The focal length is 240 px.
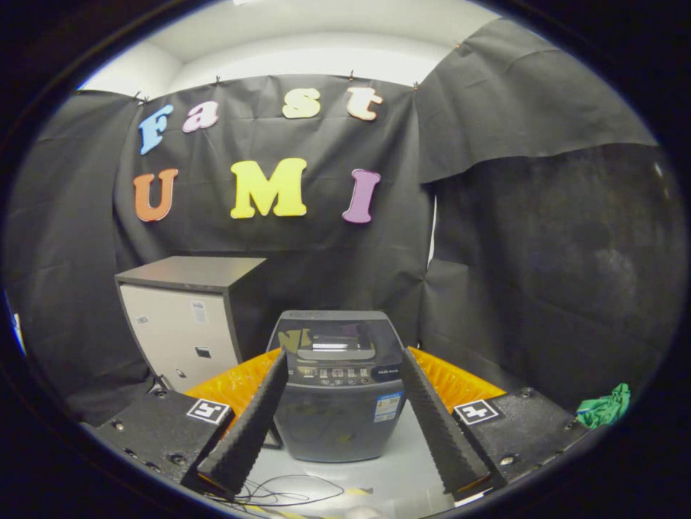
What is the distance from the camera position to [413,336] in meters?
1.070

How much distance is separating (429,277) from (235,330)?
34.32 inches

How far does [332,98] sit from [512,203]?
906 millimetres

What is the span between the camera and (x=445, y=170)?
0.828m

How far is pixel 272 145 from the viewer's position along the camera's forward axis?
856mm

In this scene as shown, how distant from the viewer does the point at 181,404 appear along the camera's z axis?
5.9 centimetres

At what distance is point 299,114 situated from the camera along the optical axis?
84.0 cm

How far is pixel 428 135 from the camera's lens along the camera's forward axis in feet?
2.907

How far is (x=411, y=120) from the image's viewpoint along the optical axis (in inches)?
35.80

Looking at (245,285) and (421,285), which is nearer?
(245,285)

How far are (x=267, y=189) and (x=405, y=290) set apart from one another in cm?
77.6

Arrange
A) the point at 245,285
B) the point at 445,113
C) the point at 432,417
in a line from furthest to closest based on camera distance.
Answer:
the point at 445,113 > the point at 245,285 > the point at 432,417

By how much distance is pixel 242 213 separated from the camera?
88.9cm

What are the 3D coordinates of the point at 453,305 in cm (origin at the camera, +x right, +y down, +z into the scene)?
(47.6, 23.2, 95.0)

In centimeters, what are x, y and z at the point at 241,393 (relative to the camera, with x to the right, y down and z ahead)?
(-5.0, 7.2, 8.7)

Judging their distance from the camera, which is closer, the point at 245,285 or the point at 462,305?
the point at 245,285

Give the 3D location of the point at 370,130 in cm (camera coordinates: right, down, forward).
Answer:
(10.7, -66.1, 89.9)

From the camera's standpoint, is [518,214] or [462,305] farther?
[462,305]

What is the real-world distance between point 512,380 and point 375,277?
76.6 cm

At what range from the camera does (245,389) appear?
3.59 inches

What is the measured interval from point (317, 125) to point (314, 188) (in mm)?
338

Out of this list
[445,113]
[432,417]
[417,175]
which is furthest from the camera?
[417,175]

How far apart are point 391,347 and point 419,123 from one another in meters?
1.086
